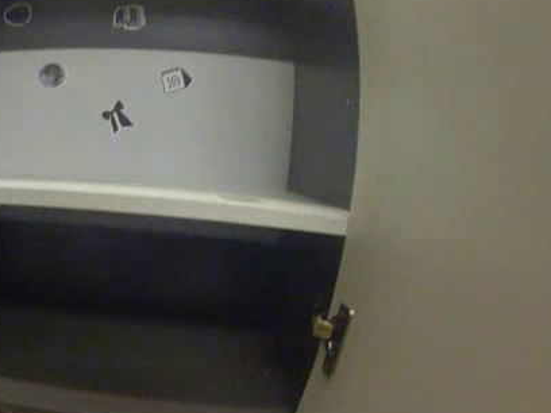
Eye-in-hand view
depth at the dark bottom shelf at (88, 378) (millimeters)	331
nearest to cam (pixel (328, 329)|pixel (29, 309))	pixel (328, 329)
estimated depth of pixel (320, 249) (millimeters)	383
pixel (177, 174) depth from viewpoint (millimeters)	580
